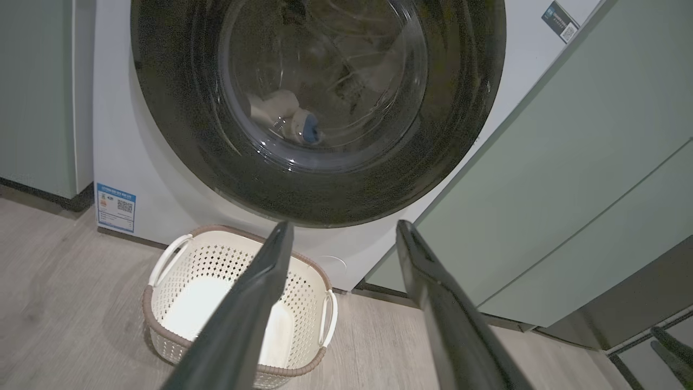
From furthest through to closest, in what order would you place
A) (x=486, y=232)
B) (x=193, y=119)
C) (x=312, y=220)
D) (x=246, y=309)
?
(x=486, y=232)
(x=312, y=220)
(x=193, y=119)
(x=246, y=309)

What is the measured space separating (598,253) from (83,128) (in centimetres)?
124.5

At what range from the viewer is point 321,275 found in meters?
0.56

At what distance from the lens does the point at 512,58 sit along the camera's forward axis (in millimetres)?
378

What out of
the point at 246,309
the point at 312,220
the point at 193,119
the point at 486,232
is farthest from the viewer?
the point at 486,232

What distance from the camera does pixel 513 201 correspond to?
56.0 centimetres

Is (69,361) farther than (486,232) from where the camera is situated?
No

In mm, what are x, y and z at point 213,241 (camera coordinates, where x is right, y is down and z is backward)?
(-266, 107, -539)

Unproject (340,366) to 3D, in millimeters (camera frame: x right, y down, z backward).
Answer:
(-6, 400, -590)

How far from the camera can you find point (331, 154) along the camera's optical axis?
18.90 inches

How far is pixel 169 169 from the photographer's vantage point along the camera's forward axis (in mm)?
461

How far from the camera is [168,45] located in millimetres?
323

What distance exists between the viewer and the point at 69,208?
0.57m

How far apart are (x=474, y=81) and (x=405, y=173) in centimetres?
17.1

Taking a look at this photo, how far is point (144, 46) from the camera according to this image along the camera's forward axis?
0.30 m

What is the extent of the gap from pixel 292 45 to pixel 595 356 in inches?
71.27

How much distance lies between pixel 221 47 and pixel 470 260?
2.327ft

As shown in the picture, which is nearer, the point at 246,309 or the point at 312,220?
the point at 246,309

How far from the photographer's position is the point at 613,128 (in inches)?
18.39

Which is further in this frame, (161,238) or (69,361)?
(161,238)

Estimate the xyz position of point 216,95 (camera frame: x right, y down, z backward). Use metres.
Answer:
(-0.185, -0.137, -0.383)

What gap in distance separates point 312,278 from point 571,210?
621mm

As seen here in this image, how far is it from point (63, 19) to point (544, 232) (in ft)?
3.24
